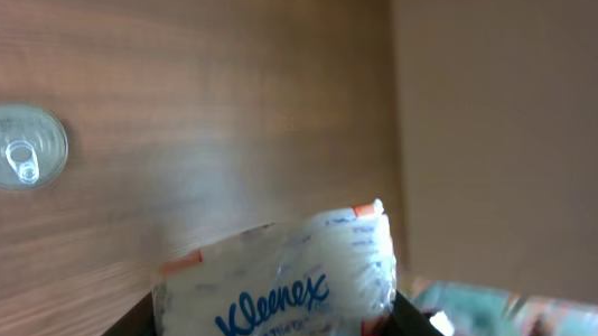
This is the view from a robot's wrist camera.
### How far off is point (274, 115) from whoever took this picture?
around 573 millimetres

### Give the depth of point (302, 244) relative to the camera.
around 78 millimetres

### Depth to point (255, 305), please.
around 71 millimetres

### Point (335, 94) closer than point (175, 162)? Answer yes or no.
no

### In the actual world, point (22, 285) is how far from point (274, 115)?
around 384 millimetres

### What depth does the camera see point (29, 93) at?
around 322 millimetres

